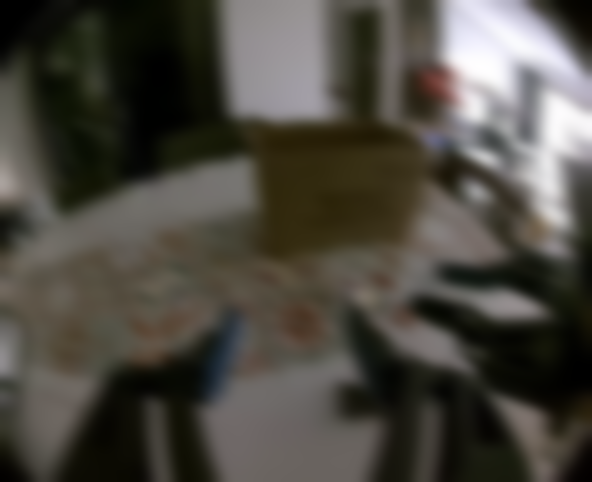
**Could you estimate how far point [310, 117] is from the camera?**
124.7 centimetres.

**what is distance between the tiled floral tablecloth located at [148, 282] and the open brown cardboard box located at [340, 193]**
29.6 centimetres.

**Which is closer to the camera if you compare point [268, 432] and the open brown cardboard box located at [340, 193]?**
Point [268, 432].

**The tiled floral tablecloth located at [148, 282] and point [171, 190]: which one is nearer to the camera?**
The tiled floral tablecloth located at [148, 282].

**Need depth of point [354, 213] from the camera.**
27.7 centimetres.

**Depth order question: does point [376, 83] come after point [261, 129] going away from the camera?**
Yes.

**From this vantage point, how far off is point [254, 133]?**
30.9 centimetres.

